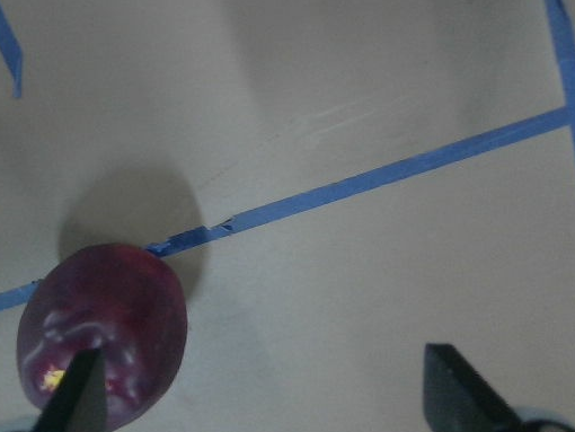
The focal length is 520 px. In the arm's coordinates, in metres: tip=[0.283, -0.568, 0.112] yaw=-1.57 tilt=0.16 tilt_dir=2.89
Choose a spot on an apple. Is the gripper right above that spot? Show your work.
Apple: at (104, 333)
Spot straight below the gripper: (253, 223)
Offset right in the image ~ -0.062 m
Offset up in the image ~ -0.021 m
Image right, in the arm's axes = (cos(yaw), sin(yaw)) = (cos(-1.57), sin(-1.57)) = (0.001, -1.000)
Image up, in the arm's axes = (-sin(yaw), cos(yaw)) = (1.000, 0.001)
Move = offset right * image right + offset up * image up = -0.062 * (0.001, -1.000) + (-0.021) * (1.000, 0.001) = (-0.021, 0.062) m
Goal = tip + move = (0.283, -0.568) + (-0.021, 0.062) = (0.262, -0.506) m
Length of the move = sqrt((-0.021)**2 + 0.062**2) = 0.065 m
Lined up (within 0.02 m)? 0.065 >= 0.02, so no
